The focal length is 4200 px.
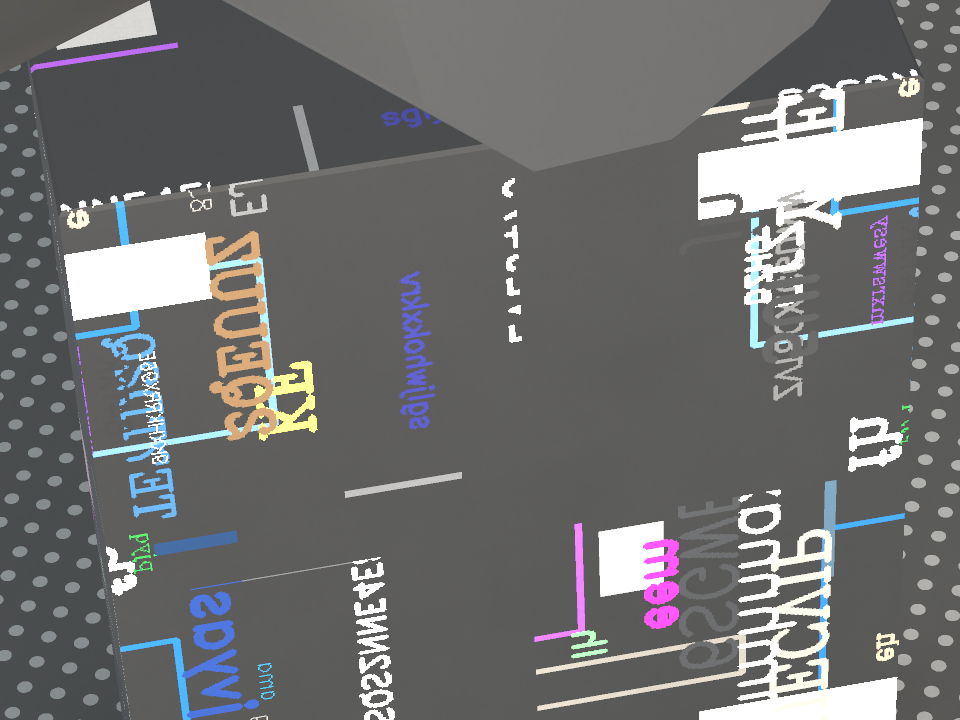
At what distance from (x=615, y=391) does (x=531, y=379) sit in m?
0.018

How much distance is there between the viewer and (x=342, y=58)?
0.417m

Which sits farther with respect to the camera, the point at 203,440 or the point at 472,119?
the point at 203,440

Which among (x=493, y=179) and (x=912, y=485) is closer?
(x=493, y=179)

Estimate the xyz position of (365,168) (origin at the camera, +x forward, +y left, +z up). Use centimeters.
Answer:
(77.0, 2.1, 3.5)

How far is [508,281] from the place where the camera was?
0.796m

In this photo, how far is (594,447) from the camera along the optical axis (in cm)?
83.1

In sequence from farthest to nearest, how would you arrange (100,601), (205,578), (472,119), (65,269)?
(100,601) > (205,578) > (65,269) > (472,119)

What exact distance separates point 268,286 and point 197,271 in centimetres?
1.4

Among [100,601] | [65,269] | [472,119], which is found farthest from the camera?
[100,601]

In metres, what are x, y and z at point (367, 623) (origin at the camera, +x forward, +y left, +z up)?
(0.853, 0.023, -0.054)

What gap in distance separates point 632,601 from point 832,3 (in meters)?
0.139

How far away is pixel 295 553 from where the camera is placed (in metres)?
0.835

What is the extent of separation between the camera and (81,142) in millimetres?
777

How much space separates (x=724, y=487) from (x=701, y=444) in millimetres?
14

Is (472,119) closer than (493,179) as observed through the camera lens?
Yes

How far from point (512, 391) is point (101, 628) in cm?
18.9

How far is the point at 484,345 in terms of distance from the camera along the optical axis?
806mm

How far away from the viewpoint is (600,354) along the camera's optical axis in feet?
2.671

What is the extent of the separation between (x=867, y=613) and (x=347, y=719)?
0.111 metres

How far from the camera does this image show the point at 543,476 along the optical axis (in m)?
0.834

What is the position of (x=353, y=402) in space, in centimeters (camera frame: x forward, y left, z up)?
(81.0, 2.4, -0.8)

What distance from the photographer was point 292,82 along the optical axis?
788mm
